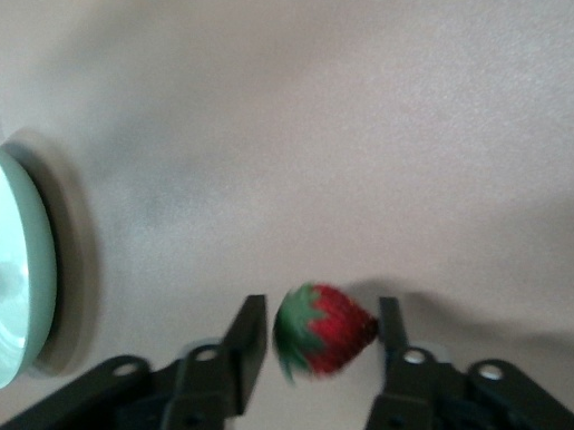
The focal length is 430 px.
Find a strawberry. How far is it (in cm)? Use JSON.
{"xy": [326, 329], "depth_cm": 13.8}
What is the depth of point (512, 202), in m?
0.15
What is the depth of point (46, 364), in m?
0.34
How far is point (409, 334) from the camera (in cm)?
17.0
